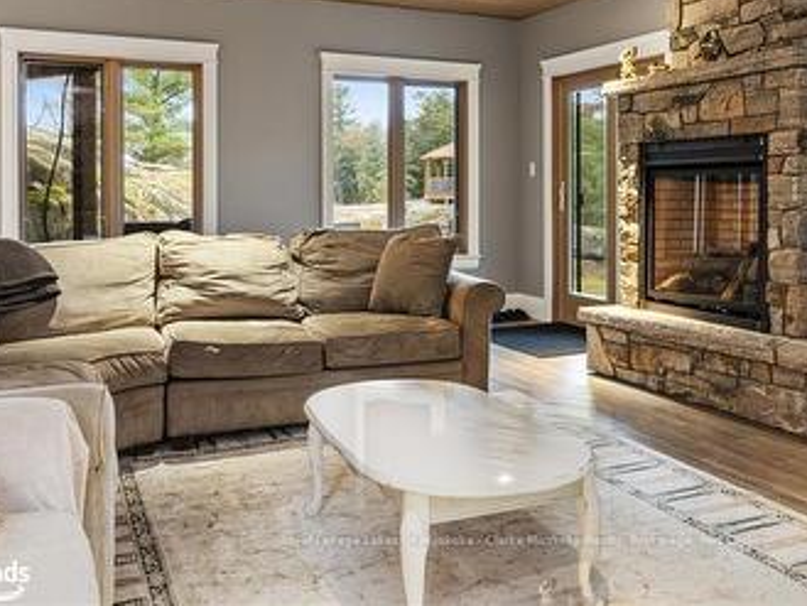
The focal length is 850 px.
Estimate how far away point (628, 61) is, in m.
5.301
